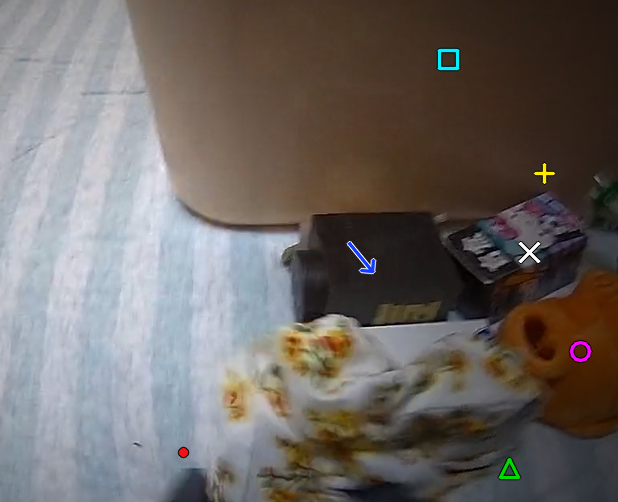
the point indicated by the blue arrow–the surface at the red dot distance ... 7.3 centimeters
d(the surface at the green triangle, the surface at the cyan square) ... 11.8 centimeters
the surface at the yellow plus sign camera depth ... 20.0 centimeters
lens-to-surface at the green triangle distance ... 15.8 centimeters
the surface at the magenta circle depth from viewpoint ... 15.5 centimeters
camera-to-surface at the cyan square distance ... 16.0 centimeters
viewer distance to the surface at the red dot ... 15.4 centimeters
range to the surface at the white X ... 18.3 centimeters
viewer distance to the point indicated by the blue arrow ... 16.8 centimeters
